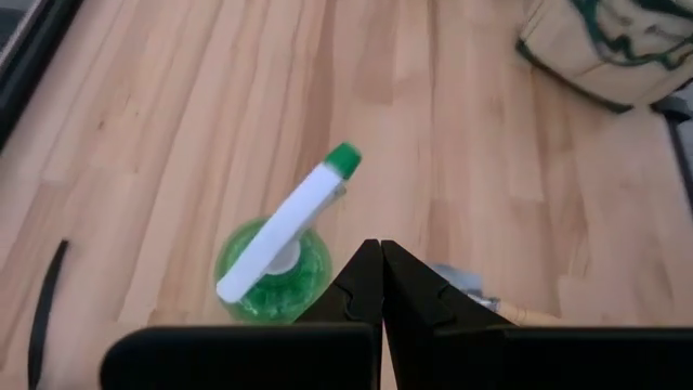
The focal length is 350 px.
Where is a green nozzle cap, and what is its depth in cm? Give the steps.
Location: (342, 158)
Endpoints: (335, 170), (355, 146)
Size in pixels = √((355 − 335)² + (170 − 146)²) = 31 px
Actual size ≈ 1.5 cm
Depth = focal length × actual size ÷ size in pixels = 350 × 1.5 ÷ 31 = 16.9 cm
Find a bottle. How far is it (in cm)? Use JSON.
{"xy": [251, 275], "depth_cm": 16.6}
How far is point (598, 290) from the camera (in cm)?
35.9
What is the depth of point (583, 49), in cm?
38.8
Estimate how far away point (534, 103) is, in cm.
43.6
